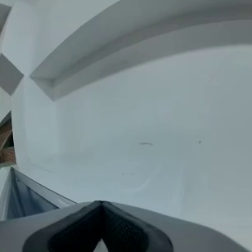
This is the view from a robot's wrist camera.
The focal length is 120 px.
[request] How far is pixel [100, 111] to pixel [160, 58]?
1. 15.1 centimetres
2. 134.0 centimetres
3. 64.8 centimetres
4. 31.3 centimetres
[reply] 4. 31.3 centimetres
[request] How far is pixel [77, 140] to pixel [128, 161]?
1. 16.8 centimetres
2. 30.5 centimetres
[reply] 2. 30.5 centimetres
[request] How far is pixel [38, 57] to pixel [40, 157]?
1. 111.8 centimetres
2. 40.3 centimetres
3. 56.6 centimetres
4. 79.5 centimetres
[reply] 3. 56.6 centimetres
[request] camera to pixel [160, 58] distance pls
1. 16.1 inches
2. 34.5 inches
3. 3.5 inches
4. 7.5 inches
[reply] 1. 16.1 inches
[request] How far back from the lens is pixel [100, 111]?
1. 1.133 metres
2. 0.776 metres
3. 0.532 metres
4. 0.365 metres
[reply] 3. 0.532 metres
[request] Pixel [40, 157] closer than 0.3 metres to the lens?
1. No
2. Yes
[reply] 1. No
